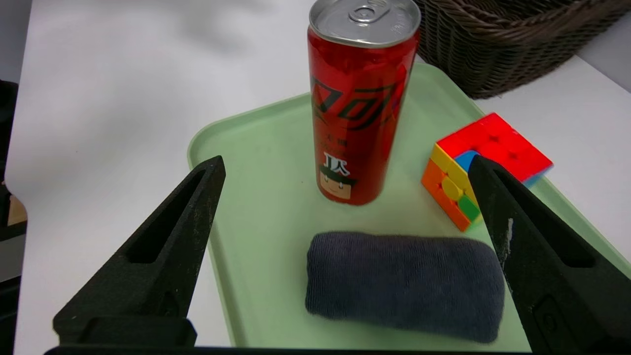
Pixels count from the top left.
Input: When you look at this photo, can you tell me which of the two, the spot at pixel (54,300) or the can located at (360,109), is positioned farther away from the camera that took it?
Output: The spot at pixel (54,300).
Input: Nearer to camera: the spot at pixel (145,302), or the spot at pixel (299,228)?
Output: The spot at pixel (145,302).
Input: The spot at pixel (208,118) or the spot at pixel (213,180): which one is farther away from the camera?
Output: The spot at pixel (208,118).
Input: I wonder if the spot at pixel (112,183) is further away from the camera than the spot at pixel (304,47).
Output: No.
